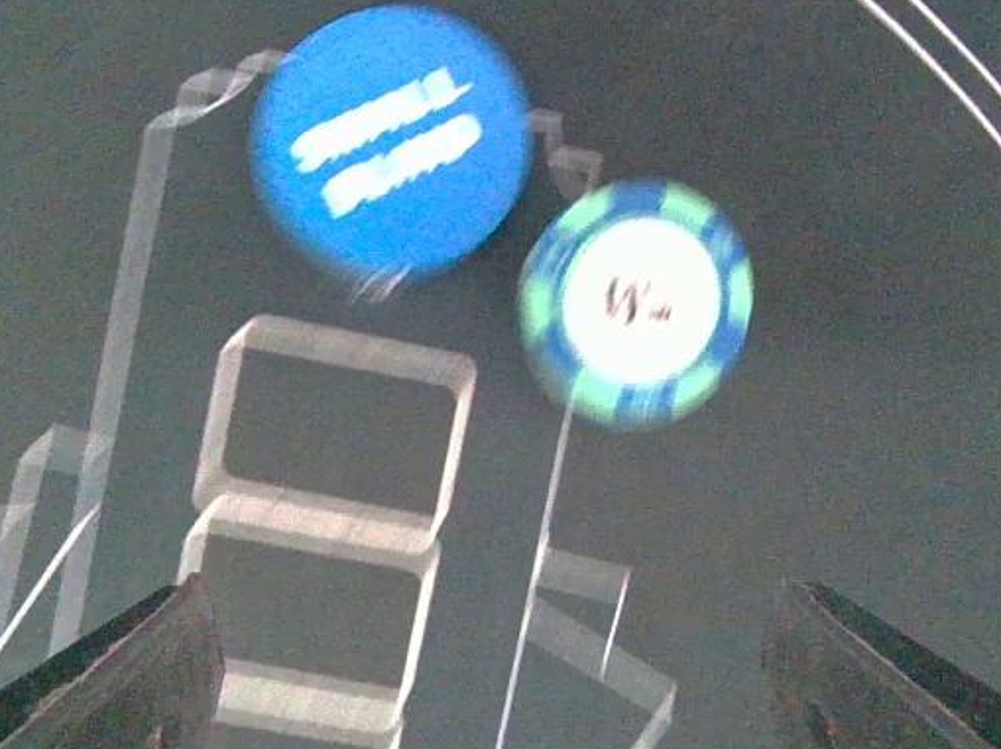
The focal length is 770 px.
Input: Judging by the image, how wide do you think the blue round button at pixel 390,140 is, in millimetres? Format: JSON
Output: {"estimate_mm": 52}
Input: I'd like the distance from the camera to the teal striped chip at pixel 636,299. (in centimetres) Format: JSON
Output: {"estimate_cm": 13.8}
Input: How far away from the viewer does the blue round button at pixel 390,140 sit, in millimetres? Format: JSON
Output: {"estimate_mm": 142}
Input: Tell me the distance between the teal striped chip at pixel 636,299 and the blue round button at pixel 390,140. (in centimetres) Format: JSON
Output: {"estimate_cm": 5.4}
